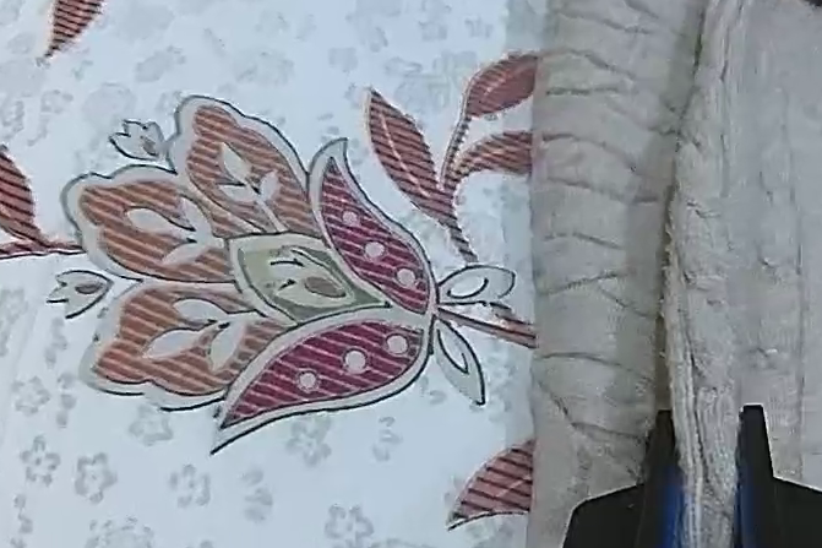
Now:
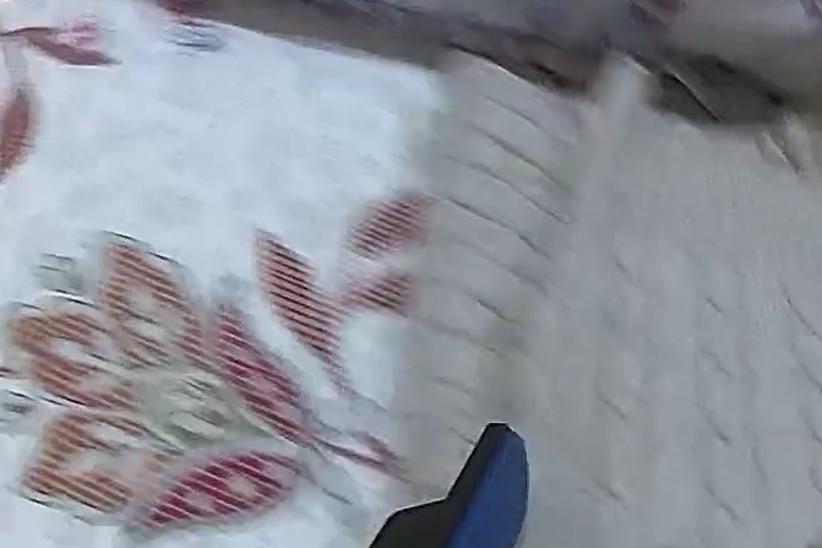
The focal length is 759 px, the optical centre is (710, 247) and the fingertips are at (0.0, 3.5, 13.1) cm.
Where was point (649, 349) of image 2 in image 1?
[797, 215]
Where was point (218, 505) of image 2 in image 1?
[329, 385]
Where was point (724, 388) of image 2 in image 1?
out of view
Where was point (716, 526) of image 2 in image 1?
out of view
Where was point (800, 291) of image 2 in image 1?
out of view
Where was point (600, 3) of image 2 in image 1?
out of view
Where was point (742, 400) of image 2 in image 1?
out of view
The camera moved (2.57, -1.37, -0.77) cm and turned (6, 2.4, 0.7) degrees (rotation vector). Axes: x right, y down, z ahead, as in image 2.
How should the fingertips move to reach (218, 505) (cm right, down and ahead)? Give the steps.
Same point in image 1: (329, 385)
Lens distortion: too large to triangulate
Estimated depth ≈ 11.7 cm
Right of the camera ≈ -9.4 cm
Down from the camera ≈ 5.0 cm
Offset = (right, down, depth) − fingertips = (-9.4, 5.0, 11.7) − (0.0, 3.5, 13.1) = (-9.4, 1.5, -1.4) cm
Between the fingers? no
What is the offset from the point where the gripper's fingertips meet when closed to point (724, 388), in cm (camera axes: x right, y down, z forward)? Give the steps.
Same point in image 1: out of view, so can't triangulate
Estimated depth ≈ 18.5 cm
Right of the camera = (x − centre x) × depth ÷ focal length = (724 − 710) × 18.5 ÷ 759 = 0.3 cm
Down from the camera = (y − centre y) × depth ÷ focal length = (388 − 247) × 18.5 ÷ 759 = 3.4 cm
Offset = (right, down, depth) − fingertips = (0.3, 3.4, 18.5) − (0.0, 3.5, 13.1) = (0.3, -0.1, 5.4) cm
Between the fingers? no
